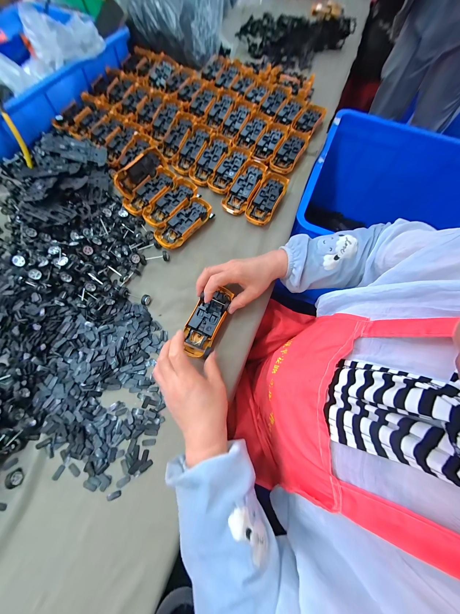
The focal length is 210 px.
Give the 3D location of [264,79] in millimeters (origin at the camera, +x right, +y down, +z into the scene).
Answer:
(101, -663, 607)

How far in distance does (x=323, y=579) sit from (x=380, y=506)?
0.099 metres

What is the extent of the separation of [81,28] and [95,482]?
96.7 centimetres

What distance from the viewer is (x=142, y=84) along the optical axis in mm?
571

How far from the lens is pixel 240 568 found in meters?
0.195

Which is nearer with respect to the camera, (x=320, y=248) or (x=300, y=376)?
(x=300, y=376)

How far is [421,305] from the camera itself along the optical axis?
0.216 metres

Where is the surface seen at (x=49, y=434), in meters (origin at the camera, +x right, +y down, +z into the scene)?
(-0.270, 0.190, 0.312)

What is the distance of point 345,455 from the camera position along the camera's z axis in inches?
7.63

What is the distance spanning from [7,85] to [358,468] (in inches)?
35.64

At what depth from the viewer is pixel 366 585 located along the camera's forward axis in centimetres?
16.1

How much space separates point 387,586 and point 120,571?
30.4cm

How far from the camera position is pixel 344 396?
0.204 metres

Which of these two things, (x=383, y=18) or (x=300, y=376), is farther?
(x=383, y=18)

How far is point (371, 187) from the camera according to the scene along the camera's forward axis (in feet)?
2.533

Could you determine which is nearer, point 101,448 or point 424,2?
point 101,448

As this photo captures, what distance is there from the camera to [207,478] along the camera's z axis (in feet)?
0.695

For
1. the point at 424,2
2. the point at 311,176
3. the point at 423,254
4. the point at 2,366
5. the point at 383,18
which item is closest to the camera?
the point at 423,254

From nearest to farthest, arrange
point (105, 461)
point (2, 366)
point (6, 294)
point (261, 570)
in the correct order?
point (261, 570)
point (105, 461)
point (2, 366)
point (6, 294)

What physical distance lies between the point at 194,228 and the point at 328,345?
33.1cm

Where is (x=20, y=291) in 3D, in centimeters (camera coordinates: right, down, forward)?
(-38.5, -2.9, 38.3)

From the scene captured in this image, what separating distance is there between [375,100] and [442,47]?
207 mm

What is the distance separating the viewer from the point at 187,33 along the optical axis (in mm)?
592
